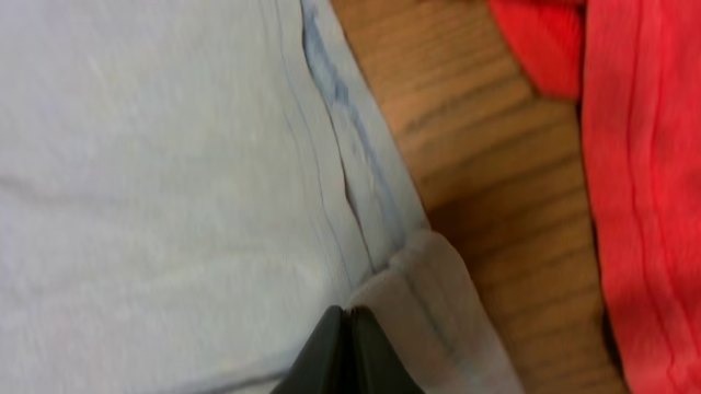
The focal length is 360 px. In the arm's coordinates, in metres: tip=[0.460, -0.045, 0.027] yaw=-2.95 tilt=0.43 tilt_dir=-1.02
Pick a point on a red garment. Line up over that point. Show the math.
Red garment: at (641, 99)
Spot straight below the gripper: (361, 291)
Error right in the picture ≈ 0.082 m
Error up in the picture ≈ 0.062 m
Picture right, in the arm's axes = (cos(yaw), sin(yaw)) = (cos(-2.95), sin(-2.95)) = (-0.982, -0.190)
Picture up, in the arm's axes = (-sin(yaw), cos(yaw)) = (0.190, -0.982)
Move = error right × picture right + error up × picture up = 0.082 × (-0.982, -0.190) + 0.062 × (0.190, -0.982) = (-0.069, -0.076) m
Goal = tip + move = (0.460, -0.045) + (-0.069, -0.076) = (0.391, -0.121) m
Length of the move = √((-0.069)² + (-0.076)²) = 0.103 m
Lined up before moving (within 0.02 m)? 0.103 ≥ 0.02, so no
